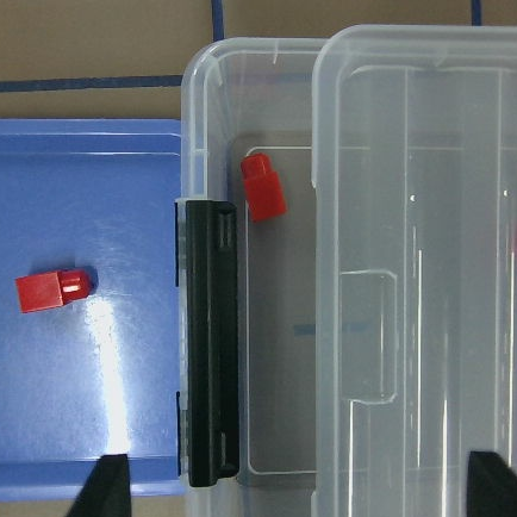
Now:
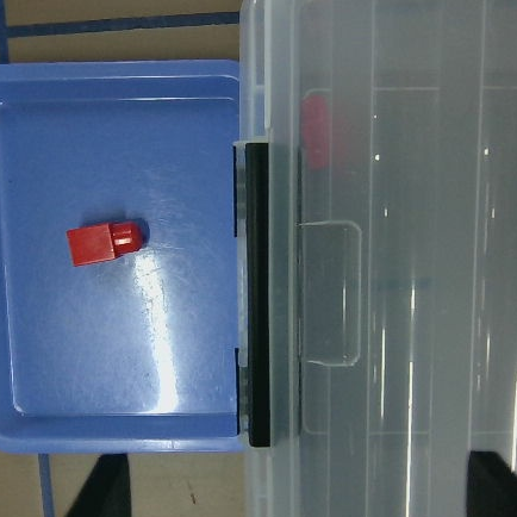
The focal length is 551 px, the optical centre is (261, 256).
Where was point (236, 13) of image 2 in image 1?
[180, 81]
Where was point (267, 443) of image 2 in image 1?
[207, 483]
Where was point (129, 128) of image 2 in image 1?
[79, 180]
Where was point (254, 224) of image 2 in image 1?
[194, 274]
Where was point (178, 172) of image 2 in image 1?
[126, 222]
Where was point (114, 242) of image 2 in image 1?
[63, 289]
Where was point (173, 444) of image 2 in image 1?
hidden
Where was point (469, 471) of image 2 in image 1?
on the gripper
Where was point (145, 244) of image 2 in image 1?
[94, 291]
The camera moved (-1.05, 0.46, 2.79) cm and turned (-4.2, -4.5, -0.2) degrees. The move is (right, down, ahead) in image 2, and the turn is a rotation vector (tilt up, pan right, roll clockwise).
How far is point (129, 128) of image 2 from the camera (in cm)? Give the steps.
Match in image 1: (79, 180)
Lens distortion: small
Without the rotation = (79, 180) rotated by (4.2, 4.5, 0.2) degrees = (124, 140)
Disparity in y = 140 - 128 = 12 px
Pixels from centre = 140 - 256 = -116 px
Depth = (focal length * move down - pixels from centre * move ahead) / disparity = (551 * 0.46 - (-116) * 2.79) / 12 = (253.46 - (-323.64)) / 12 = 577.1 / 12 = 48.1 cm
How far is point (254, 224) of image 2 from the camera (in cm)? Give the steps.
Match in image 1: (194, 274)
Lens distortion: small
Without the rotation = (194, 274) rotated by (4.2, 4.5, 0.2) degrees = (238, 233)
Disparity in x = 238 - 254 = -16 px
Pixels from centre = 238 - 261 = -23 px
Depth = (focal length * move right - pixels from centre * move ahead) / disparity = (551 * (-1.05) - (-23) * 2.79) / (-16) = (-578.55 - (-64.17)) / (-16) = -514.38 / (-16) = 32.1 cm
